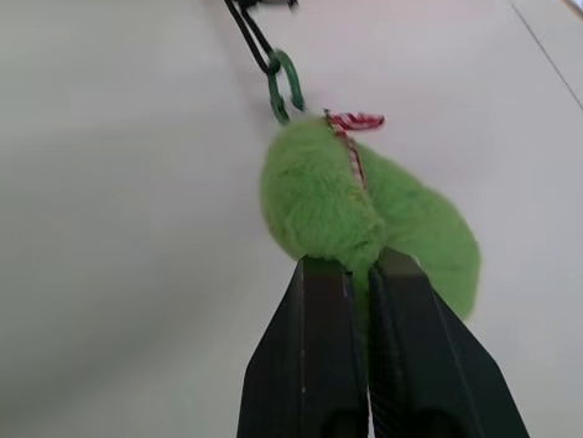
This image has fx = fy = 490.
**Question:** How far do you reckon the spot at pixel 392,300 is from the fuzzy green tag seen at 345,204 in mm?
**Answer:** Around 22 mm.

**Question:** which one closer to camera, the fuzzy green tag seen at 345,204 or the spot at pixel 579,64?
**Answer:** It looks like the fuzzy green tag seen at 345,204 is nearer.

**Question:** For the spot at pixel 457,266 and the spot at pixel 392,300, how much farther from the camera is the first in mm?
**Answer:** I'd say 31 mm.

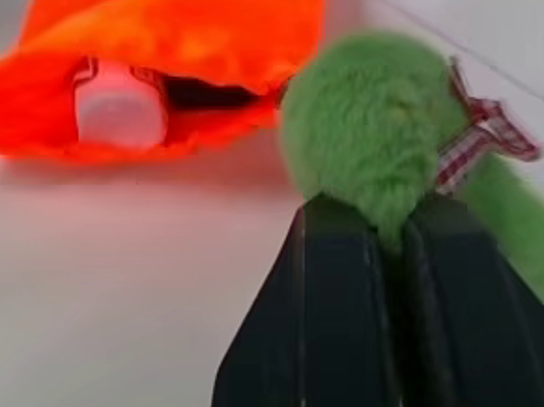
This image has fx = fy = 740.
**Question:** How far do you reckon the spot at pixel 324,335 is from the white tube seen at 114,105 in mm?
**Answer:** Around 210 mm.

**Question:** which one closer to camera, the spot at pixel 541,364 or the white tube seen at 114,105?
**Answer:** It looks like the spot at pixel 541,364 is nearer.

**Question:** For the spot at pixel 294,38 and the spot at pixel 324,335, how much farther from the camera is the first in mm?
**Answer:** I'd say 231 mm.

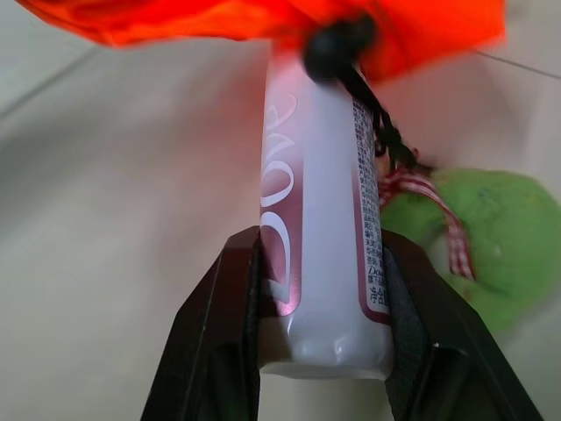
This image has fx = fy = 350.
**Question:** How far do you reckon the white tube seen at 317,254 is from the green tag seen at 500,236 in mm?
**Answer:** Around 79 mm.

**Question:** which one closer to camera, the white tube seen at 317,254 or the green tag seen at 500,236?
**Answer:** It looks like the white tube is nearer.

